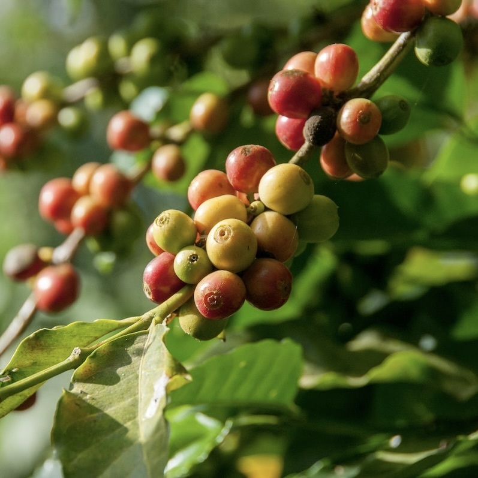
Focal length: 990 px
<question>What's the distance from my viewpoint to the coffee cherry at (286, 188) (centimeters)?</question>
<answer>~24.5 cm.</answer>
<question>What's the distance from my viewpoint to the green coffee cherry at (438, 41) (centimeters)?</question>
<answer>~26.1 cm.</answer>
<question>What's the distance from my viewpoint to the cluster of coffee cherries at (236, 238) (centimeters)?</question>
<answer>~23.9 cm.</answer>
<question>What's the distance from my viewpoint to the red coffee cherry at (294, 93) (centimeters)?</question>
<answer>~25.8 cm.</answer>
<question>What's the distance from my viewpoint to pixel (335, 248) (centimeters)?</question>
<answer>~42.6 cm.</answer>
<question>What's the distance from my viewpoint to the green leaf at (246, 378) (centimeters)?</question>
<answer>~34.2 cm.</answer>
